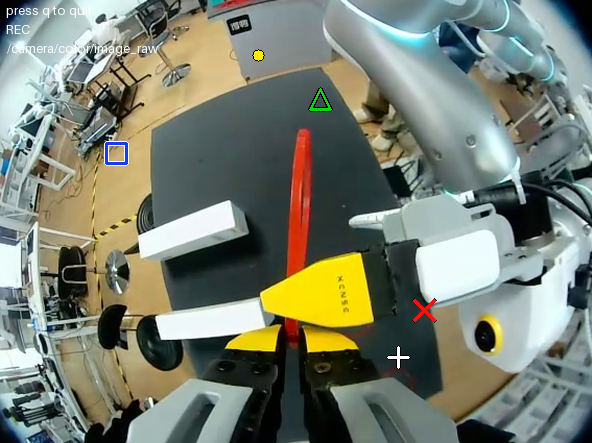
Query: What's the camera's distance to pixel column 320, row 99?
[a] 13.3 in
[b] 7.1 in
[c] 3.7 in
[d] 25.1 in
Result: d
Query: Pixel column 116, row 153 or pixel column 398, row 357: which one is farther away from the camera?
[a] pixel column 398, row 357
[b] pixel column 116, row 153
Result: b
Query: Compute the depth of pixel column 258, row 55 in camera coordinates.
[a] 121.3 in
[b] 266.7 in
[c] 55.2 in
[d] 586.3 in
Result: c
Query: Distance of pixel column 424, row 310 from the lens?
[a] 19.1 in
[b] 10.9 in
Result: a
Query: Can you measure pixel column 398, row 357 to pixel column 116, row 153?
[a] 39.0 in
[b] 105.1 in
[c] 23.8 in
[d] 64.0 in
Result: b
